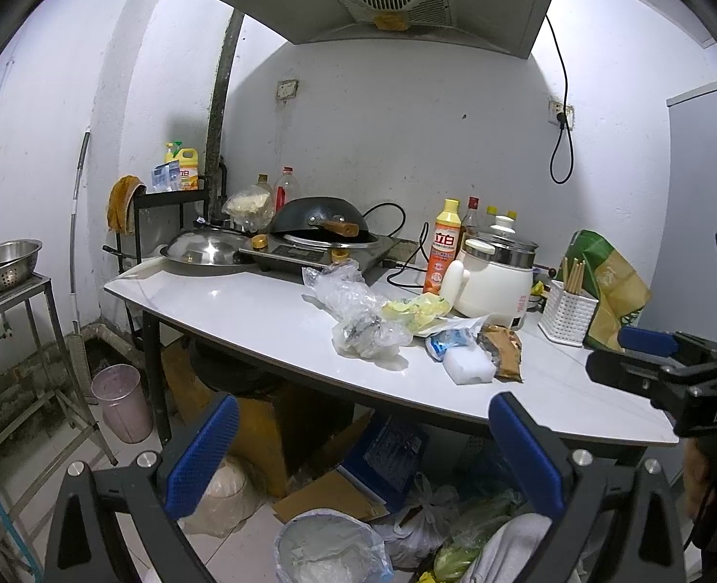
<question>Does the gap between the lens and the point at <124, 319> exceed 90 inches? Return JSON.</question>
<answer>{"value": false}</answer>
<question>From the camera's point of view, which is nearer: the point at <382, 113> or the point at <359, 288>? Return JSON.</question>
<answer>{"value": "point at <359, 288>"}</answer>
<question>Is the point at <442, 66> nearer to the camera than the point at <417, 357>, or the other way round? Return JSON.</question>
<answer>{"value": "point at <417, 357>"}</answer>
